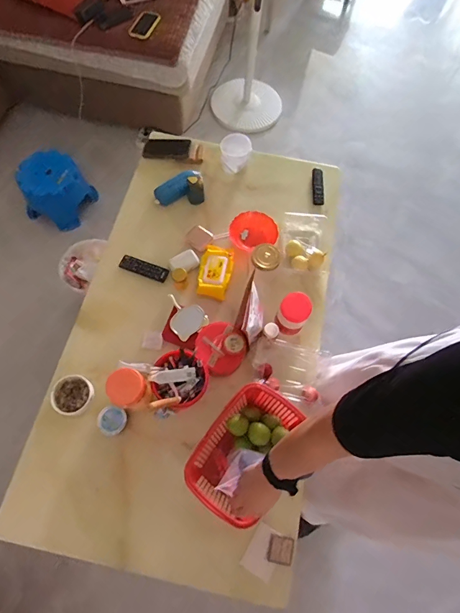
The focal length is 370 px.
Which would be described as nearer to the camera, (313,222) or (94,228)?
(313,222)

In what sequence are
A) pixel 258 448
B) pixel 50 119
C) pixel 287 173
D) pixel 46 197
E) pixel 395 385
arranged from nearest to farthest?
pixel 395 385, pixel 258 448, pixel 287 173, pixel 46 197, pixel 50 119

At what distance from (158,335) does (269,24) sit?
7.332 feet

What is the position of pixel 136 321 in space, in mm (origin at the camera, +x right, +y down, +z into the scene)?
(-265, 43, 1047)

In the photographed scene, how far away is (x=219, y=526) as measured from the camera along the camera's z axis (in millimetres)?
859

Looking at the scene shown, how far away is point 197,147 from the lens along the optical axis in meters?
1.264

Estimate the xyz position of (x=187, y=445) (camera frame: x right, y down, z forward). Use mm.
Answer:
(-106, 344, 915)

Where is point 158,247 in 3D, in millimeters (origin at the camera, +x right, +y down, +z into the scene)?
(-215, -176, 1105)

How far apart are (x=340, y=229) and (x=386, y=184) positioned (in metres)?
0.395

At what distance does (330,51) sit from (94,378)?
2.437 metres

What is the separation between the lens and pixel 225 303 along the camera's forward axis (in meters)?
1.089

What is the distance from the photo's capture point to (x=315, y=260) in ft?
3.561

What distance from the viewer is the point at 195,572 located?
0.821 metres

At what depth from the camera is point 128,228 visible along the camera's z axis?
1.142 metres

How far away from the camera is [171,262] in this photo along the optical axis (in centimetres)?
108.2

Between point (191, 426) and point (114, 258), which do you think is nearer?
point (191, 426)

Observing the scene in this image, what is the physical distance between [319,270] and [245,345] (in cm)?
34.1

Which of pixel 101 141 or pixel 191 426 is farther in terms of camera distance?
pixel 101 141

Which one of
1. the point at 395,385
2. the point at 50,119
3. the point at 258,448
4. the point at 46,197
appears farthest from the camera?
the point at 50,119

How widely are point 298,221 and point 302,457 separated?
32.49 inches

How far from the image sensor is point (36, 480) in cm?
85.2

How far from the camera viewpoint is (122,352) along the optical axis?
1.019 metres

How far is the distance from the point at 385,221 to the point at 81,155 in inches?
59.50
